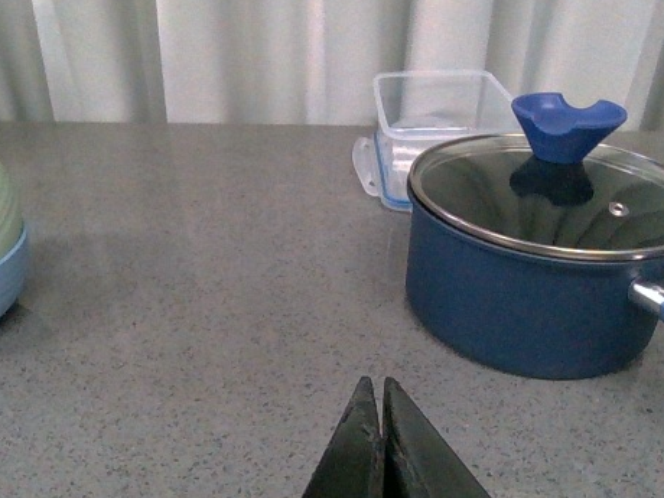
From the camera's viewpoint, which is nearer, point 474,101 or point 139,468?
point 139,468

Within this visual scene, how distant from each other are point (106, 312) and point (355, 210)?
23.7 centimetres

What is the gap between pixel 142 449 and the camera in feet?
0.93

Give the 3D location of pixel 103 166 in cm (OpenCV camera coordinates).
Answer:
(-24.5, -8.8, 60.8)

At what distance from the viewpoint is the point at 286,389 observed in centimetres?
32.2

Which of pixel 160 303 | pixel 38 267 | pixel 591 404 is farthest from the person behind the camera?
pixel 38 267

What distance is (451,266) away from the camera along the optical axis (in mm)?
326

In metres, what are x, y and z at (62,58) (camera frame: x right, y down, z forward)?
(-0.331, -0.234, 0.698)

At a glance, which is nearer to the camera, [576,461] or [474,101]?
[576,461]

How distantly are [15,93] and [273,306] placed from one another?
562 millimetres

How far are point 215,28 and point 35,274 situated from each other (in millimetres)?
392

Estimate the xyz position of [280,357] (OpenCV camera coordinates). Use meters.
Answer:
(-0.031, 0.065, 0.345)

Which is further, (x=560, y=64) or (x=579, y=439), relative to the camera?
(x=560, y=64)

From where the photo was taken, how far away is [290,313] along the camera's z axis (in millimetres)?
383

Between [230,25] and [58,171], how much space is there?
0.27 metres

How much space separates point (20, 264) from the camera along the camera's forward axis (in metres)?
0.35

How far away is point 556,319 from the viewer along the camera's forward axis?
30.4cm

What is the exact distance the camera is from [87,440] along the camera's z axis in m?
0.29

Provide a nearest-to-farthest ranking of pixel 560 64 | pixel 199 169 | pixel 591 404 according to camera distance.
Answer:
pixel 591 404, pixel 199 169, pixel 560 64

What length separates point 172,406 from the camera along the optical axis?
309 millimetres

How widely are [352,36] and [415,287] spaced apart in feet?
1.33

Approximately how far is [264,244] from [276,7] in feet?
1.16

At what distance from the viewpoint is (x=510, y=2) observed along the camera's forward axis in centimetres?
67.2
